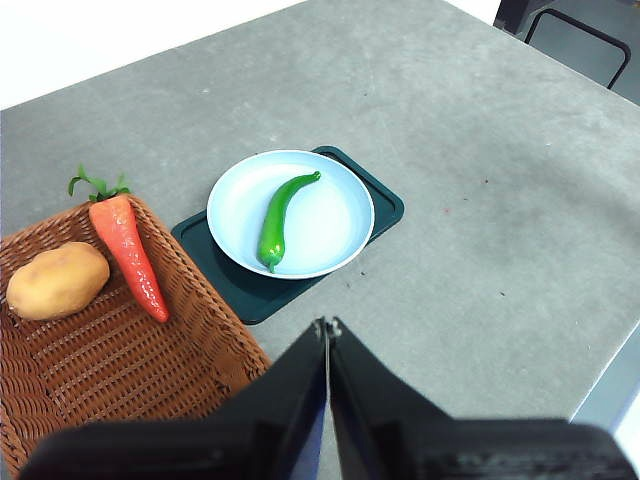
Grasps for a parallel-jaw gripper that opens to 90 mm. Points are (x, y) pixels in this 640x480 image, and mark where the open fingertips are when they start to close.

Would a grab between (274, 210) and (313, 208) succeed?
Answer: No

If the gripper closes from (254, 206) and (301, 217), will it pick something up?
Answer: Yes

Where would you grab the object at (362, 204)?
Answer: [[258, 214], [295, 216]]

